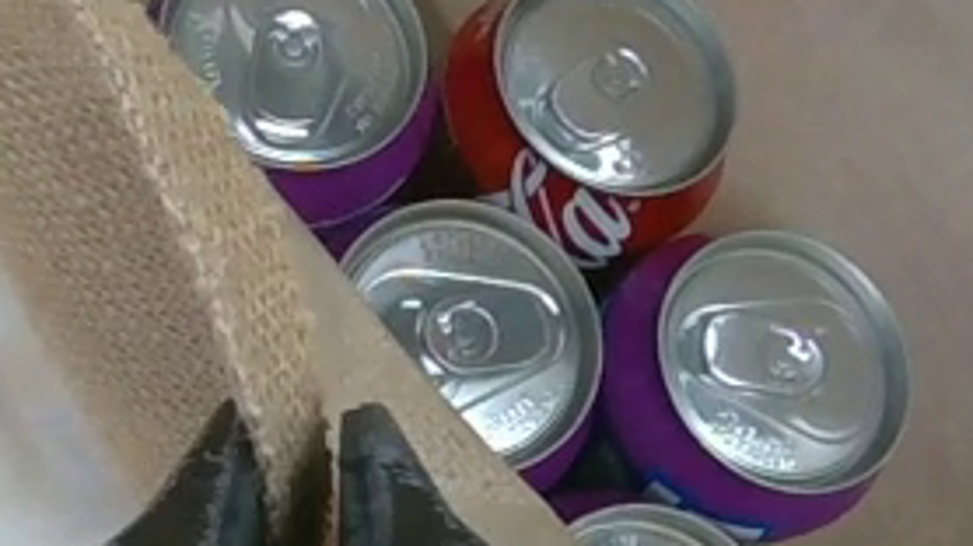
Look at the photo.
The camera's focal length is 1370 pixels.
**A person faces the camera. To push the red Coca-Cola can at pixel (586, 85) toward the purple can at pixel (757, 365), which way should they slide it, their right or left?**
left

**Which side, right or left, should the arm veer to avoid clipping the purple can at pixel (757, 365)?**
left

